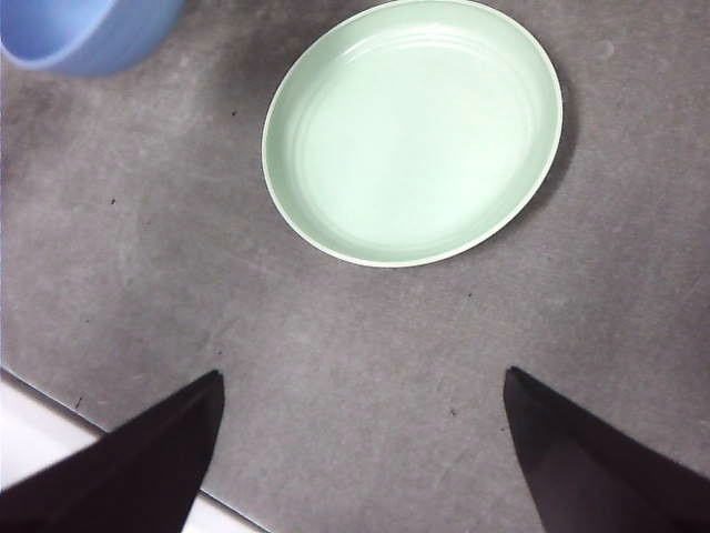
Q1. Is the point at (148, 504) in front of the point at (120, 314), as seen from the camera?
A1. yep

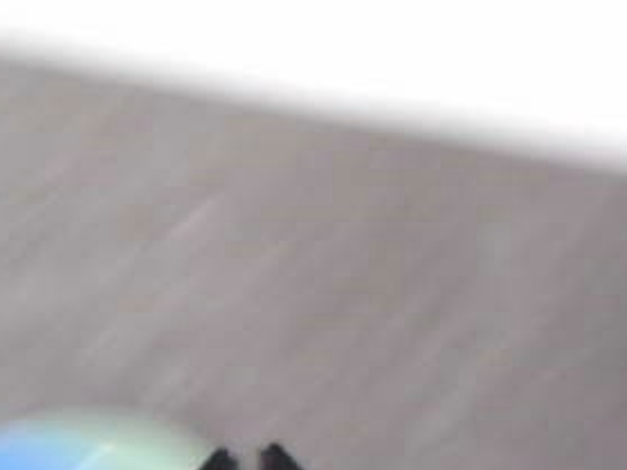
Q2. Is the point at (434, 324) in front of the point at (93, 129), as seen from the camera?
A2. yep

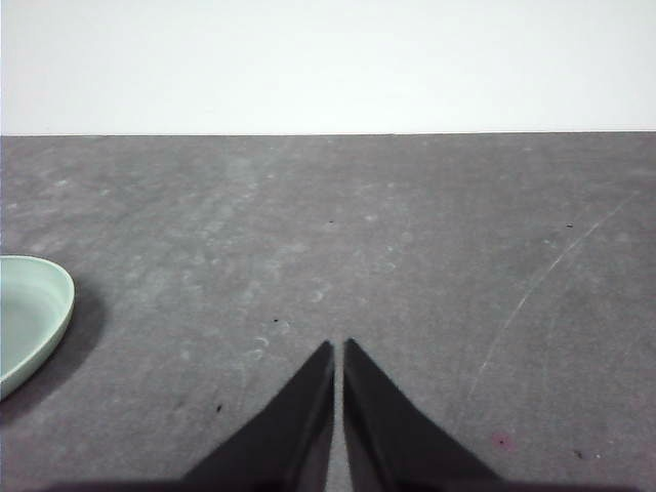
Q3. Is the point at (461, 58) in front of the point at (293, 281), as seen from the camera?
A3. nope

